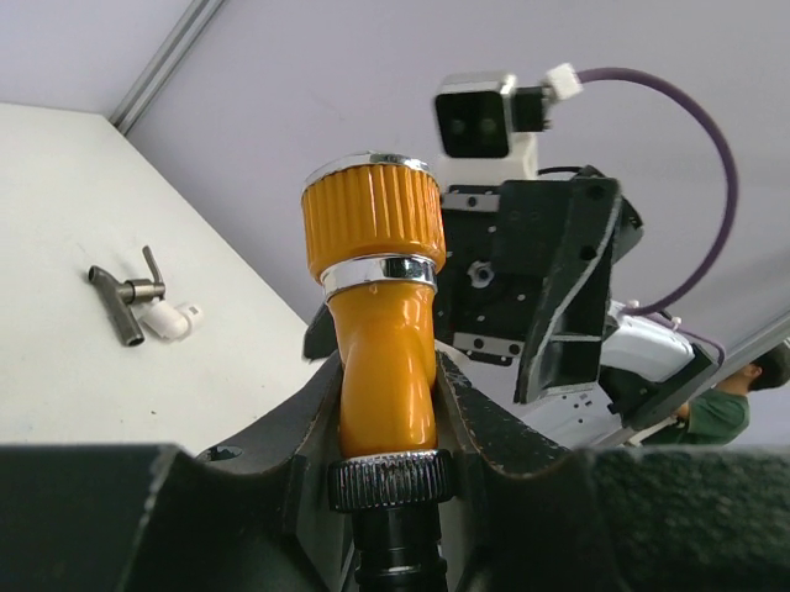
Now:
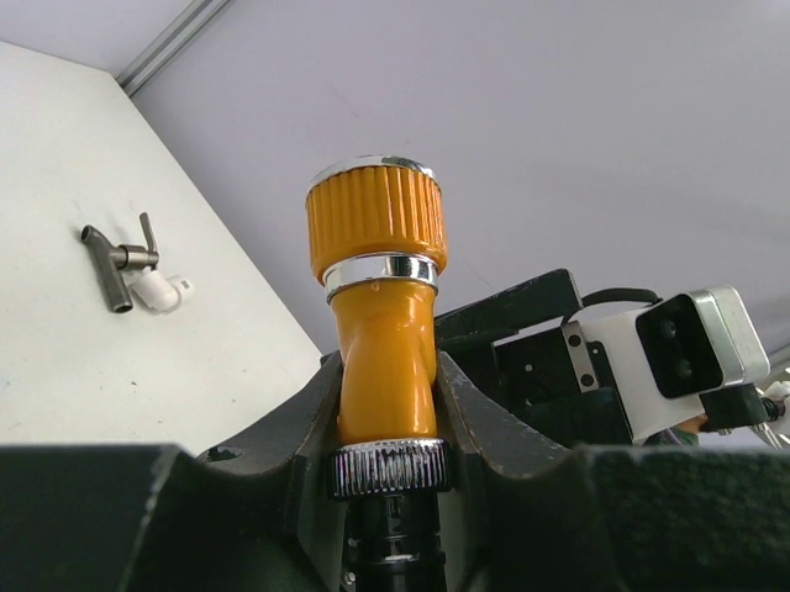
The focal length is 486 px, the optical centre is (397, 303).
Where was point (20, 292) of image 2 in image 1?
[34, 340]
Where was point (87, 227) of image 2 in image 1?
[92, 268]
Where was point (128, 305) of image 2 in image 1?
[140, 337]
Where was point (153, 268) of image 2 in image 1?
[161, 298]
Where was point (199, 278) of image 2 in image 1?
[208, 302]
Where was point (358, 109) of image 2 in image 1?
[344, 113]
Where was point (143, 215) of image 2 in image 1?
[146, 248]
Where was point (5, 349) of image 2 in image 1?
[25, 396]
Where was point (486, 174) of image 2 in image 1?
hidden
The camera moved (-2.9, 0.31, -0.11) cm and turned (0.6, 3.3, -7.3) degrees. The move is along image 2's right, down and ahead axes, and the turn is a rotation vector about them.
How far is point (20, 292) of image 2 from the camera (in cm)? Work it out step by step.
Same point in image 1: (34, 340)
Lens distortion: small
Corrected for the turn = (34, 340) rotated by (-0.6, -3.3, 7.3) degrees = (-14, 296)
Shift in x = -14 - 20 = -34 px
Pixels from centre = -14 - 397 = -411 px
Depth = (focal length × move right - pixels from centre × move ahead) / shift = (486 × (-2.9) - (-411) × (-0.11)) / (-34) = (-1409.4 - 45.21) / (-34) = -1454.61 / (-34) = 42.8 cm
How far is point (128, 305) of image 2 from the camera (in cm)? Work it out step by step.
Same point in image 1: (140, 337)
Lens distortion: small
Corrected for the turn = (140, 337) rotated by (-0.6, -3.3, 7.3) degrees = (100, 307)
Shift in x = 100 - 128 = -28 px
Pixels from centre = 100 - 397 = -297 px
Depth = (focal length × move right - pixels from centre × move ahead) / shift = (486 × (-2.9) - (-297) × (-0.11)) / (-28) = (-1409.4 - 32.67) / (-28) = -1442.07 / (-28) = 51.5 cm
